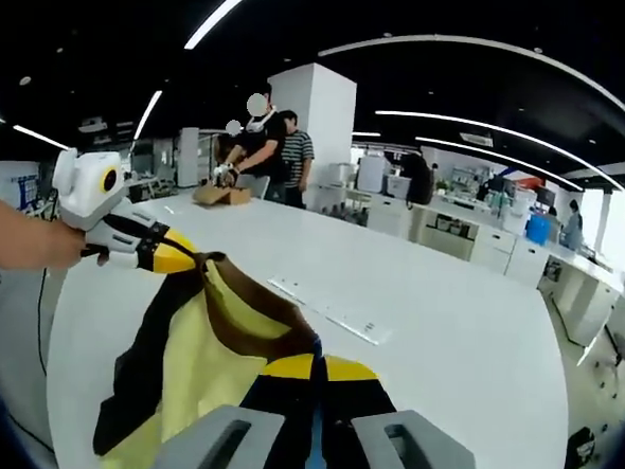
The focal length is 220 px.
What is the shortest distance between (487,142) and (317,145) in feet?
15.19

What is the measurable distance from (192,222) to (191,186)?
508.8cm

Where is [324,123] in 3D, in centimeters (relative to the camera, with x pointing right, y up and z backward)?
(17.3, 160.5, -293.5)

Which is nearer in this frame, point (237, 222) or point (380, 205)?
point (237, 222)

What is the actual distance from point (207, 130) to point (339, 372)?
635.5 cm

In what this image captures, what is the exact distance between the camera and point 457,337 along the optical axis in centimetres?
34.2

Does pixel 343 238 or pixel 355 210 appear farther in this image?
pixel 355 210

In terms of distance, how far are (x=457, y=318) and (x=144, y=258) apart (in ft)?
1.83

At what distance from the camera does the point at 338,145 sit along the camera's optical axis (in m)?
3.23

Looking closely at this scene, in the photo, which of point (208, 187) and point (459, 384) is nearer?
point (459, 384)

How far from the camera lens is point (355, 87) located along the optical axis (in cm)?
309.4

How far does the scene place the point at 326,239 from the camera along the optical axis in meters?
0.82

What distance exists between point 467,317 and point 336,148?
319.4 cm

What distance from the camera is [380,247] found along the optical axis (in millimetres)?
785

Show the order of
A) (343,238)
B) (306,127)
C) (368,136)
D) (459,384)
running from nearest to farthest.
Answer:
(459,384), (343,238), (306,127), (368,136)

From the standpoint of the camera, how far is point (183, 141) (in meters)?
4.70

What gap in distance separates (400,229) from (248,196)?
5.110ft

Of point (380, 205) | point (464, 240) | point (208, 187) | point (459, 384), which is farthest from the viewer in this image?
point (464, 240)

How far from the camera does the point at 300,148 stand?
84.66 inches

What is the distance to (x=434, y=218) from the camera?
13.357 ft

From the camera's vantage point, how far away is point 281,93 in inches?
115.10

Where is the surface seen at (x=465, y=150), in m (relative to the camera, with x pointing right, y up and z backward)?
(4.102, 2.323, -4.699)

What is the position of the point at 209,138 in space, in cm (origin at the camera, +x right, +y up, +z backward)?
(-275.9, 262.6, -516.1)
